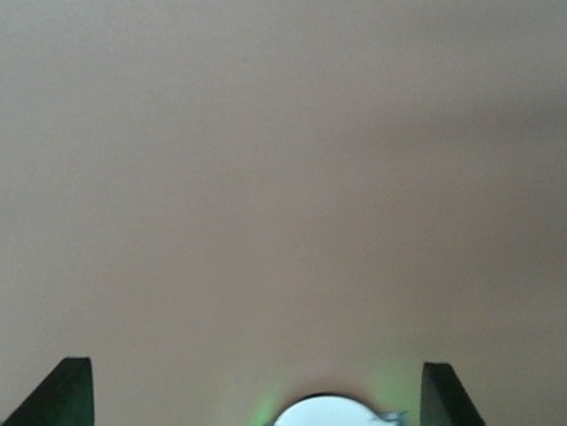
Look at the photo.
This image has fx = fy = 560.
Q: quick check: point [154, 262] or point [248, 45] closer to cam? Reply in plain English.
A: Point [248, 45] is closer to the camera.
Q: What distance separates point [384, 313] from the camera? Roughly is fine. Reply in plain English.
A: Its depth is about 68 centimetres.
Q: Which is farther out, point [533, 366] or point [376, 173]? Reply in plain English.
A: Point [533, 366].
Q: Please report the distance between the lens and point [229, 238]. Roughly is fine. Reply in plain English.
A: 65 centimetres, roughly.
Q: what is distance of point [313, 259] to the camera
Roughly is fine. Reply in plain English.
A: 66 centimetres, roughly.
